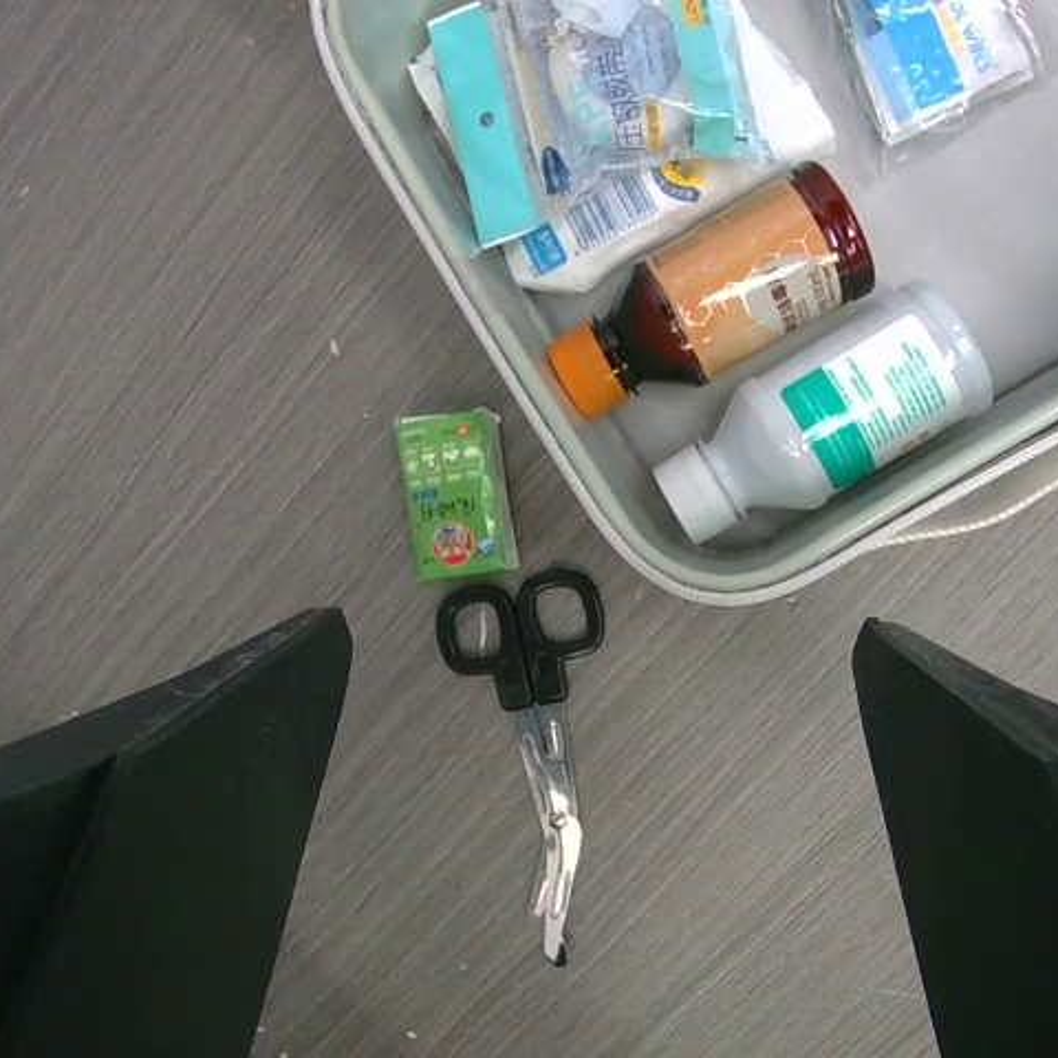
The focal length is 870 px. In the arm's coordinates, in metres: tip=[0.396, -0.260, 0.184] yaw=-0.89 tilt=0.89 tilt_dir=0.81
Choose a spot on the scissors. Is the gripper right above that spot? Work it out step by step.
Scissors: pixel (527, 706)
Spot straight below the gripper: (648, 598)
Offset right in the picture ≈ -0.054 m
Offset up in the picture ≈ -0.046 m
Picture right, in the arm's axes = (cos(yaw), sin(yaw)) = (cos(-0.89), sin(-0.89)) = (0.629, -0.777)
Picture up, in the arm's axes = (-sin(yaw), cos(yaw)) = (0.777, 0.629)
Move = offset right × picture right + offset up × picture up = -0.054 × (0.629, -0.777) + (-0.046) × (0.777, 0.629) = (-0.070, 0.013) m
New position = tip + move = (0.396, -0.260) + (-0.070, 0.013) = (0.326, -0.247) m
Distance to move = √((-0.070)² + 0.013²) = 0.071 m
Lined up (within 0.02 m)? 0.071 ≥ 0.02, so no
